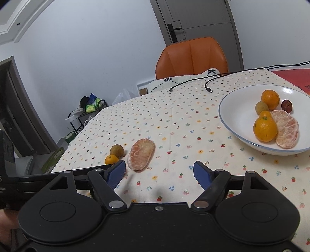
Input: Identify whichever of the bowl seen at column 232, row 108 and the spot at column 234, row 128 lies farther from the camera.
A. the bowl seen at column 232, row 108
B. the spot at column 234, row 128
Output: A
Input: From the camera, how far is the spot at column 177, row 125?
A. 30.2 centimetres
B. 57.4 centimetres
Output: A
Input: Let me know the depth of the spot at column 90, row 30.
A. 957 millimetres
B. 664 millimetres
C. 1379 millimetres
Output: C
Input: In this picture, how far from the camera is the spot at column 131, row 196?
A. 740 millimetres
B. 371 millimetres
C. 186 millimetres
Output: C
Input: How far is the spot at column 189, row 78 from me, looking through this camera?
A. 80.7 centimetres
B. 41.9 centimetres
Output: A
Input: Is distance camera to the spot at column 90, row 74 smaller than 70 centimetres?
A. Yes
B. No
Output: B
